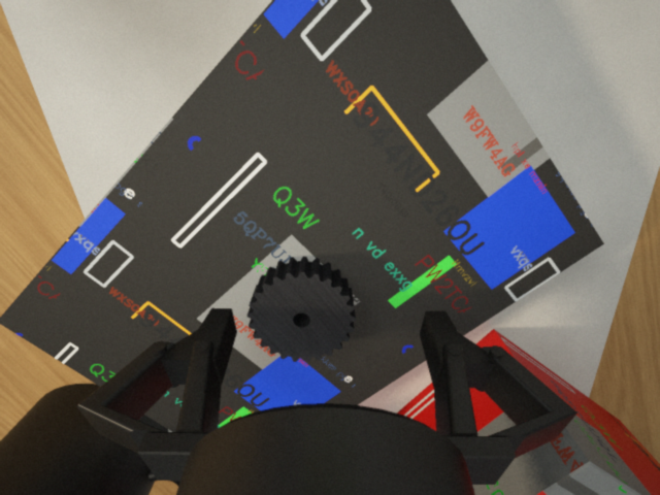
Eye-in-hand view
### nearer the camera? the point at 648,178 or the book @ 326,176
The book @ 326,176

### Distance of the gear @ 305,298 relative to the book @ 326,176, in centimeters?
Approx. 4.9 centimeters

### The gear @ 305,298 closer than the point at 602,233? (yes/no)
Yes

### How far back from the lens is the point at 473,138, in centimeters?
Approx. 12.8 centimeters

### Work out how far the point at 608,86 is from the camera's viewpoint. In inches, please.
Approx. 5.9 inches

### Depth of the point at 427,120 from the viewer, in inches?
Approx. 4.9 inches

